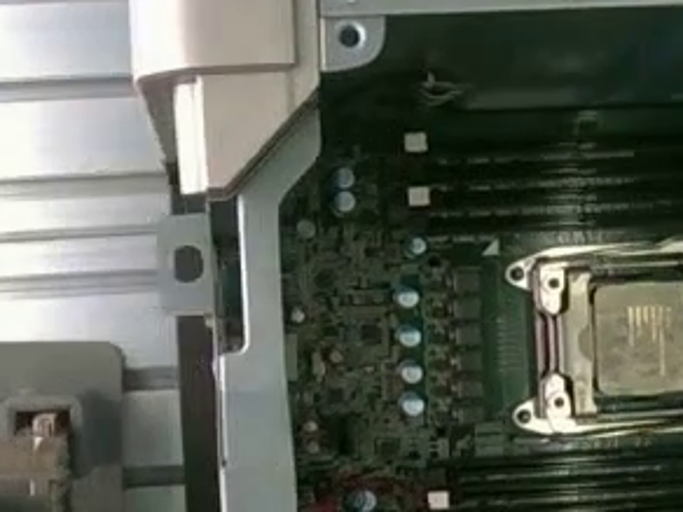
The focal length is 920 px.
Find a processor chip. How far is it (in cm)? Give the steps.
Location: (646, 333)
Opposite edges: (644, 282), (648, 397)
Size in the image = √((648 - 644)² + (397 - 282)²) = 115 px
Real size ≈ 4.5 cm
Distance from the camera = focal length · real size / size in the image = 920 · 4.5 / 115 = 36.0 cm
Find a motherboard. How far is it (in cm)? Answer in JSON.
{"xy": [599, 344], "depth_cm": 35.7}
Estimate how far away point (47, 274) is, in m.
0.375
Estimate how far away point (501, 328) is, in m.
0.361
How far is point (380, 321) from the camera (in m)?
0.360
